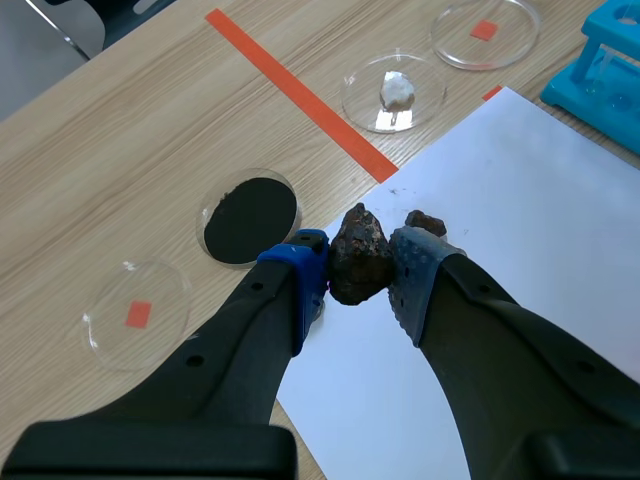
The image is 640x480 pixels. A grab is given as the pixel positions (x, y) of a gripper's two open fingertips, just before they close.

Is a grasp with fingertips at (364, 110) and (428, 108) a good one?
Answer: No

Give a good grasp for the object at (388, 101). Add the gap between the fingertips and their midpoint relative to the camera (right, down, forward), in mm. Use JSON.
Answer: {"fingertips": [[368, 95], [425, 89]], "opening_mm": 49, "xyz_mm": [64, -135, 343]}

